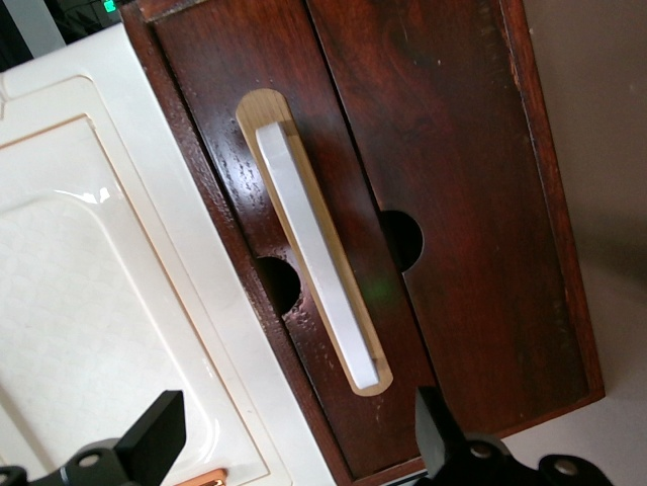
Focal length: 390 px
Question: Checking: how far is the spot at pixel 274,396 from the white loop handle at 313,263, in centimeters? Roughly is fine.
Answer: 11 centimeters

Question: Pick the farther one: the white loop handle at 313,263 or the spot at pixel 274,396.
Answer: the spot at pixel 274,396

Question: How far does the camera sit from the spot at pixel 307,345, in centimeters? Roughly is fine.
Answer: 26 centimeters

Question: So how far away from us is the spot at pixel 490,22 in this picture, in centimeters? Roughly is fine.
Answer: 22 centimeters

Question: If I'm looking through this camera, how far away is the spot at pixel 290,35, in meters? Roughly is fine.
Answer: 0.21 meters

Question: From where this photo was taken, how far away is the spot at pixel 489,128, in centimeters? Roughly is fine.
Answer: 23 centimeters

